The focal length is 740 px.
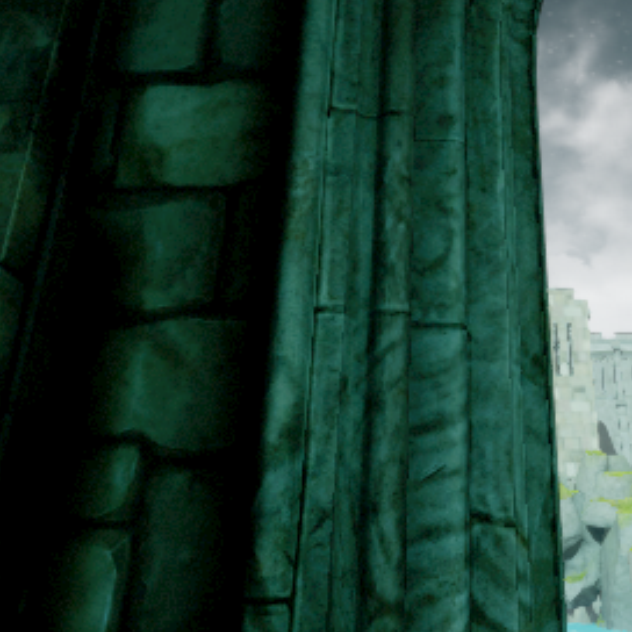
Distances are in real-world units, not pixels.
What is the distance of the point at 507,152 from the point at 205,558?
105cm

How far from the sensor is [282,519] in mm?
1359

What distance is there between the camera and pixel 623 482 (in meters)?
49.1

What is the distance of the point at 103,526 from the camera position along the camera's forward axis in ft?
4.78

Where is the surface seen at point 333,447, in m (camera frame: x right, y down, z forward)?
(0.04, 0.22, 1.40)

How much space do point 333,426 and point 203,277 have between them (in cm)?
39

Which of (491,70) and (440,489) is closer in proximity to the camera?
(440,489)

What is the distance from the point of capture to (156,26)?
1688 mm

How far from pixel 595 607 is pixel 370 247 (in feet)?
178

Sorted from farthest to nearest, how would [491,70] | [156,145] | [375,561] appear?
1. [491,70]
2. [156,145]
3. [375,561]

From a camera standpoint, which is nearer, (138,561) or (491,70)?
(138,561)

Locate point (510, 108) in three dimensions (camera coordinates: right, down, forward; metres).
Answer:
(0.48, -0.51, 1.74)

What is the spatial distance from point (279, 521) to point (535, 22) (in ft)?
4.43

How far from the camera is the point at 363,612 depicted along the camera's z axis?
136cm

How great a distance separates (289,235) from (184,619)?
2.15 feet

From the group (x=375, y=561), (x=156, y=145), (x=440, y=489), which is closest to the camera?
(x=375, y=561)

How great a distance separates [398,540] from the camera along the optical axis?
137 cm

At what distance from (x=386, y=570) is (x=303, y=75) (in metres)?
0.95

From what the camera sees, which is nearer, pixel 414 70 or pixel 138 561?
pixel 138 561

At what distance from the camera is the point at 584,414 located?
175 feet

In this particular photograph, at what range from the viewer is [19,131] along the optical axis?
1.53 metres

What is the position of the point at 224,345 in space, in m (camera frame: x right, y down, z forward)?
(-0.16, 0.04, 1.48)

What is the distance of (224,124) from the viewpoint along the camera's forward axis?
1.60m
